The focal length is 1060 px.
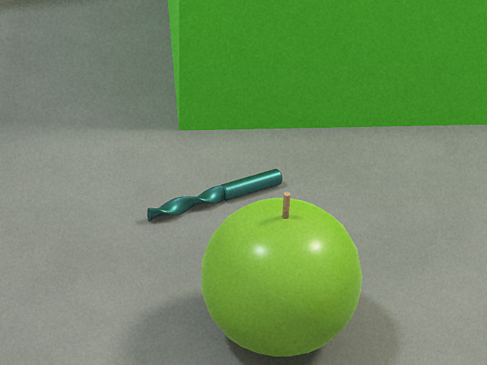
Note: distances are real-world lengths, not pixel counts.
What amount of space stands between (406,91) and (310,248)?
0.18 meters

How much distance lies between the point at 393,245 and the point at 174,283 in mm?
98

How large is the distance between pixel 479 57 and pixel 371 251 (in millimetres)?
130

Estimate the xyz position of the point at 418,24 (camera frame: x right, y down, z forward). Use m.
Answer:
(0.084, -0.076, 0.513)

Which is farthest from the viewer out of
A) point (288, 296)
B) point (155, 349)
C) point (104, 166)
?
point (104, 166)

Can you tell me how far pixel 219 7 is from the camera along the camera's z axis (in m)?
0.50

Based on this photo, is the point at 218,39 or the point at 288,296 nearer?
the point at 288,296

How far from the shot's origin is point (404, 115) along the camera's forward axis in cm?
54.2

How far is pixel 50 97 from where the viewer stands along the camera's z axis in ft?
1.83

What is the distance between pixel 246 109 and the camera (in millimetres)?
531

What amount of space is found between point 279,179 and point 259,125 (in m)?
0.05

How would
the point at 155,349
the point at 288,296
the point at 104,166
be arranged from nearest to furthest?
the point at 288,296 → the point at 155,349 → the point at 104,166

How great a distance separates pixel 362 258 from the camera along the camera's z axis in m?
0.45

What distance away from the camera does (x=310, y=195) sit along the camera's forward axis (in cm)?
49.2

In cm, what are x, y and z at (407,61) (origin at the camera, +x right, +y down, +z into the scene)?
(8.1, -6.0, 52.4)

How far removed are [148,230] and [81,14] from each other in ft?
0.72

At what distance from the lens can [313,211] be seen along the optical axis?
0.39 meters

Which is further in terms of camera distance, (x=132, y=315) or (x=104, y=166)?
(x=104, y=166)

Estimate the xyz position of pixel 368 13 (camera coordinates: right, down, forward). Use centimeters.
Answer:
(6.0, -8.1, 50.7)

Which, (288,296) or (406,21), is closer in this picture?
(288,296)

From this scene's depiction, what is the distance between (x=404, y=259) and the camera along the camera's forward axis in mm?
455

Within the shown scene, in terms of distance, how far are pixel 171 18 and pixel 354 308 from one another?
0.870 feet

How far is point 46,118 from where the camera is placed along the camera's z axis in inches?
21.24
